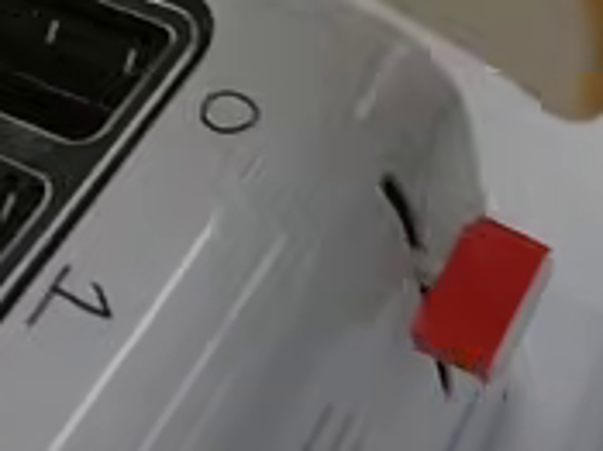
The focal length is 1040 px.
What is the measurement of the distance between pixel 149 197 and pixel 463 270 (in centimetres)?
8.2

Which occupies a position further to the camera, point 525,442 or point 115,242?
point 525,442

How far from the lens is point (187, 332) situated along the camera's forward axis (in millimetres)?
207

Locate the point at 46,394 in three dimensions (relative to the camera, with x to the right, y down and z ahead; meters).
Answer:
(-0.047, 0.031, 0.199)

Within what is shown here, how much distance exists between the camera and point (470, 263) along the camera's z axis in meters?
0.26

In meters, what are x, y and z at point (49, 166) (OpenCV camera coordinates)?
(-0.055, -0.013, 0.229)

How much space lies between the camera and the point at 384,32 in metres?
0.25

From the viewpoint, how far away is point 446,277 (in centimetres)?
25.6

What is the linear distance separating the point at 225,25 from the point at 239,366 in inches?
3.21

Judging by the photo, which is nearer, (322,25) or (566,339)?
(322,25)

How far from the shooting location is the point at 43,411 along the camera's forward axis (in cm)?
19.7

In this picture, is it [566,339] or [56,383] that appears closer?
[56,383]

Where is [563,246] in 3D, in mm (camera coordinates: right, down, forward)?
(114, 9, 457)

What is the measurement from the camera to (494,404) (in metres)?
0.36

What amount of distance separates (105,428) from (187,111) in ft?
0.23

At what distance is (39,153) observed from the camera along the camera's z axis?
23.2 cm

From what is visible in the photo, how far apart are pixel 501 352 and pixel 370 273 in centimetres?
3.8

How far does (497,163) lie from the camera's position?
486mm

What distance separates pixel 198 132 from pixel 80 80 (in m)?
0.06

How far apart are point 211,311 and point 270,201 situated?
2.7 centimetres

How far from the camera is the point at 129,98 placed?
0.780 feet
